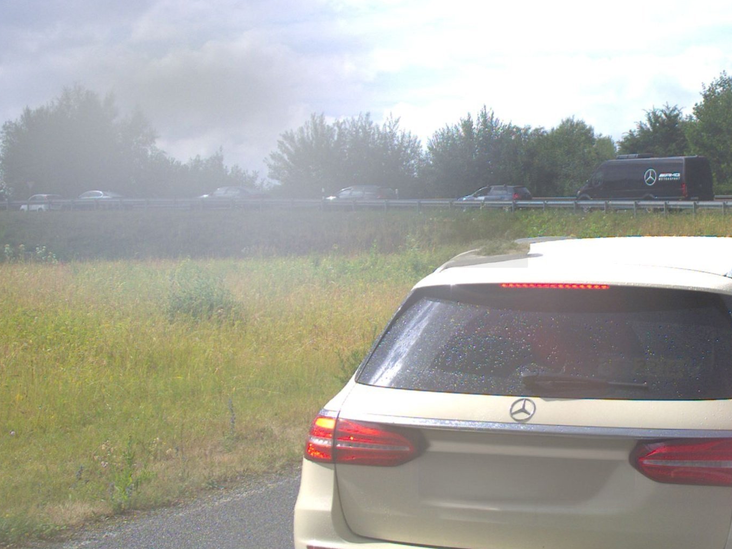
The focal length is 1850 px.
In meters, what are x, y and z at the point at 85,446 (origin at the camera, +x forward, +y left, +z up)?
(13.32, 2.02, -1.22)

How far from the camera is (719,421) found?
5.33m

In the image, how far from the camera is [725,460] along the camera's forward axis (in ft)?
17.1

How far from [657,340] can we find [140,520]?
483cm

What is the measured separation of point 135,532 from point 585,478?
4.27 m

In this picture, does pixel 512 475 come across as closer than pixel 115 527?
Yes

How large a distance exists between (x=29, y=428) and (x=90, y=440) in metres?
0.77

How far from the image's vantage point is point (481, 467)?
5541 millimetres

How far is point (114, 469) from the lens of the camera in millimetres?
12181

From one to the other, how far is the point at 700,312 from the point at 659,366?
0.67 feet

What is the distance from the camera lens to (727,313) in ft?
17.6

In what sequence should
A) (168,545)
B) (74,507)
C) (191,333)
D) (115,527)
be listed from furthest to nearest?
1. (191,333)
2. (74,507)
3. (115,527)
4. (168,545)

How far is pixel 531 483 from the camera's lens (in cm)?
551

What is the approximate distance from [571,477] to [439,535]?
0.43 metres

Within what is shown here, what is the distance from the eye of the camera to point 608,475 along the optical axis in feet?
17.7

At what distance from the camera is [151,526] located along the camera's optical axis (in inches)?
377

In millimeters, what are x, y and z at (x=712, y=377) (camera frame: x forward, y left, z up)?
(5306, -994, -292)

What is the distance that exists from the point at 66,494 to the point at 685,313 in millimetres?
6467

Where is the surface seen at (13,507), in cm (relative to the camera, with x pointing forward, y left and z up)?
(1077, 205, -135)

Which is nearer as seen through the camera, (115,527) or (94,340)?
(115,527)

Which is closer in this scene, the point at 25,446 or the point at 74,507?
the point at 74,507

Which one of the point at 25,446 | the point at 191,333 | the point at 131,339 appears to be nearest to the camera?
the point at 25,446

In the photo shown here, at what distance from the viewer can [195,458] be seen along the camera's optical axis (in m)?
12.8
